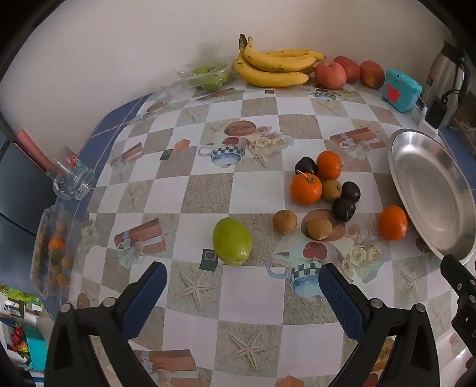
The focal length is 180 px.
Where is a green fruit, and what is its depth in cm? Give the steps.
Position in the image: (232, 240)
Opposite edges: (225, 264), (238, 220)
Span in the image = sqrt((238 - 225)**2 + (264 - 220)**2) = 46 px
Physical span ~ 4.5 cm
Distance from the camera = focal length * physical span / span in the image = 180 * 4.5 / 46 = 17.6 cm
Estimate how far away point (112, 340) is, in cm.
4.0
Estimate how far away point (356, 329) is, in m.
0.056
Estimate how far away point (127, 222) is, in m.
0.242
